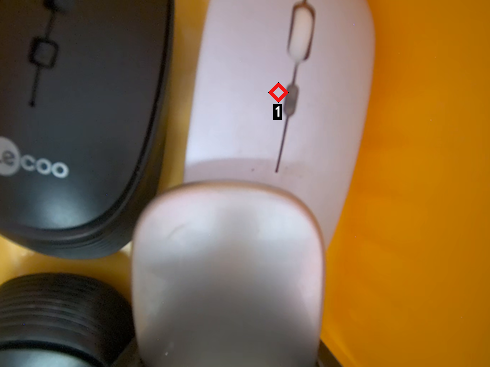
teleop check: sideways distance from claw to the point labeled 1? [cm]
1.3 cm right.
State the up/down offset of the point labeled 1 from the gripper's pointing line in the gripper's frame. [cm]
8.6 cm up.
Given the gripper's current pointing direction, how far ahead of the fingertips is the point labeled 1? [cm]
1.7 cm.
